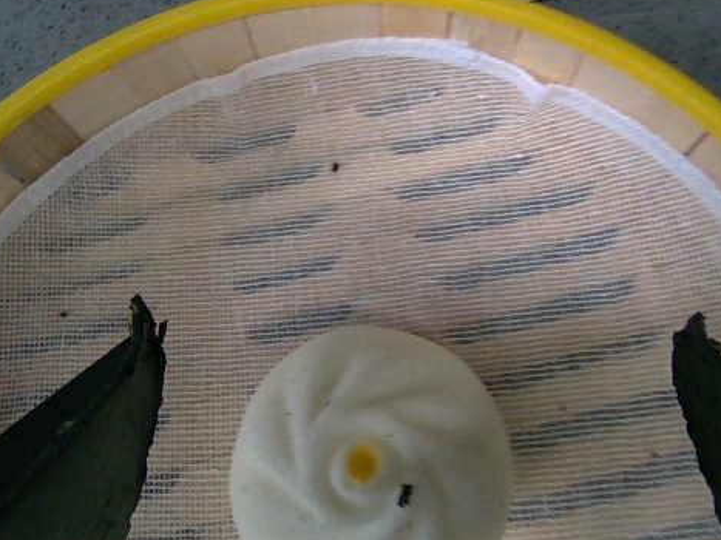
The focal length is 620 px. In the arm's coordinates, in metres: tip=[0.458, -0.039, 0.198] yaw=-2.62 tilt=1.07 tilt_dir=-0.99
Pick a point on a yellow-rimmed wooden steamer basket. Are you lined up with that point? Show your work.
Yellow-rimmed wooden steamer basket: pixel (345, 179)
Going straight down, the gripper lands at: (411, 384)
Offset right in the picture ≈ -0.015 m
Offset up in the picture ≈ 0.062 m
Picture right, in the arm's axes = (cos(yaw), sin(yaw)) = (cos(-2.62), sin(-2.62)) = (-0.867, -0.498)
Picture up, in the arm's axes = (-sin(yaw), cos(yaw)) = (0.498, -0.867)
Move = offset right × picture right + offset up × picture up = -0.015 × (-0.867, -0.498) + 0.062 × (0.498, -0.867) = (0.044, -0.046) m
Target = tip + move = (0.458, -0.039) + (0.044, -0.046) = (0.502, -0.085) m
Length of the move = √(0.044² + (-0.046)²) = 0.064 m
Lined up (within 0.02 m)? 0.064 ≥ 0.02, so no
